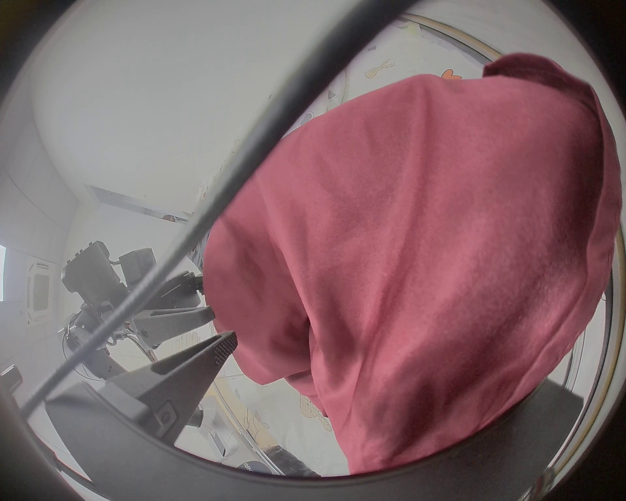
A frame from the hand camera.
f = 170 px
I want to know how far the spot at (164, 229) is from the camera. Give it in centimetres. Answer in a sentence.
The image puts the spot at (164, 229) at a depth of 275.0 cm.
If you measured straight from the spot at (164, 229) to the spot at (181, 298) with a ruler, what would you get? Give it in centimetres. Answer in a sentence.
The distance separating the spot at (164, 229) and the spot at (181, 298) is roughly 388.3 cm.
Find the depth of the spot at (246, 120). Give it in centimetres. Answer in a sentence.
The range from the camera to the spot at (246, 120) is 87.5 cm.
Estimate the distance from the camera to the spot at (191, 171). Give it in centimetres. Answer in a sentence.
The spot at (191, 171) appears at a camera distance of 130.3 cm.
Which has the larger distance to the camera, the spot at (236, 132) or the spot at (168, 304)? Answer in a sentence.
Of the spot at (236, 132) and the spot at (168, 304), the more remote from the camera is the spot at (236, 132).
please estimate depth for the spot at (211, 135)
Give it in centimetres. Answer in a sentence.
Along the camera's viewing axis, the spot at (211, 135) is 96.1 cm out.
